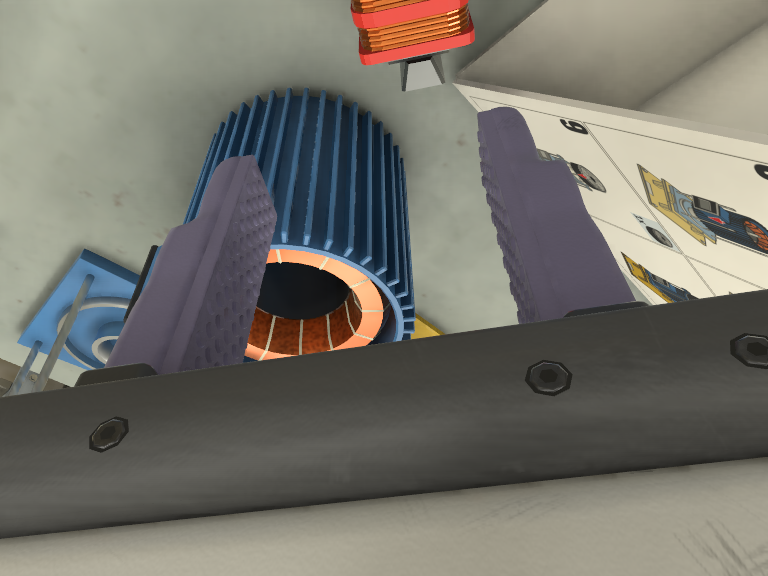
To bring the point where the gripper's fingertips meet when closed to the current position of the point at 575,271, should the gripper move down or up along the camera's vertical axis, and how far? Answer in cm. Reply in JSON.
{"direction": "down", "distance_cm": 2.9}

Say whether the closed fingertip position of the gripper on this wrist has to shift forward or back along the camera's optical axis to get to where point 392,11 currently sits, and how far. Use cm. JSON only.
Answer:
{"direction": "forward", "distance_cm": 4.9}

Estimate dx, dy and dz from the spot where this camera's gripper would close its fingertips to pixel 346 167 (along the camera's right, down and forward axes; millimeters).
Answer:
(-15, -26, 124)

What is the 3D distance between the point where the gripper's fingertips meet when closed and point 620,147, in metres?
0.119

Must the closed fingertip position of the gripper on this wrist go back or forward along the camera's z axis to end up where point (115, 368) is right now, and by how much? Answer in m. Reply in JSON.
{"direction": "back", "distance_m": 0.061}

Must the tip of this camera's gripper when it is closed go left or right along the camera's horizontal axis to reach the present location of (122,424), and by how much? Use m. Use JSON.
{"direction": "left", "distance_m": 0.027}

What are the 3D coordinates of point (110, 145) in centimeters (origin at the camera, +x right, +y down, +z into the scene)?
(-15.7, -8.2, 32.7)

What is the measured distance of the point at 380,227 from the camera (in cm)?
25.6

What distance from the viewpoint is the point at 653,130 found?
0.615 feet

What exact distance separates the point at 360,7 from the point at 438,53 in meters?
0.037

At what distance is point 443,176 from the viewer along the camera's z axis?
13.62 inches

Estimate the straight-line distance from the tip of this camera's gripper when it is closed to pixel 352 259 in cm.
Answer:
8.8

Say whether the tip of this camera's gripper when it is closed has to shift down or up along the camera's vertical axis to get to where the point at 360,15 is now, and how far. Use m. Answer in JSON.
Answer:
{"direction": "up", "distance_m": 0.064}

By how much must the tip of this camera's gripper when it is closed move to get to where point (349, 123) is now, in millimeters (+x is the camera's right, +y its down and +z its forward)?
(-15, -55, 150)

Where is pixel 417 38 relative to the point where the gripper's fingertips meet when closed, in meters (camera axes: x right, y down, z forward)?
(0.016, -0.059, 0.056)

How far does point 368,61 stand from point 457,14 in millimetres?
36

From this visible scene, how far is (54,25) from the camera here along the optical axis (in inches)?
10.91

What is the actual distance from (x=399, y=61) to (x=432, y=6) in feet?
0.096

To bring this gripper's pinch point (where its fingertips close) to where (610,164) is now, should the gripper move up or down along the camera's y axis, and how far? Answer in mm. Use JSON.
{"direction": "up", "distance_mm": 20}

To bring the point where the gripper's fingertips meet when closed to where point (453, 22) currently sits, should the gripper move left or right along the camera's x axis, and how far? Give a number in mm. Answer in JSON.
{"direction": "right", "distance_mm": 28}
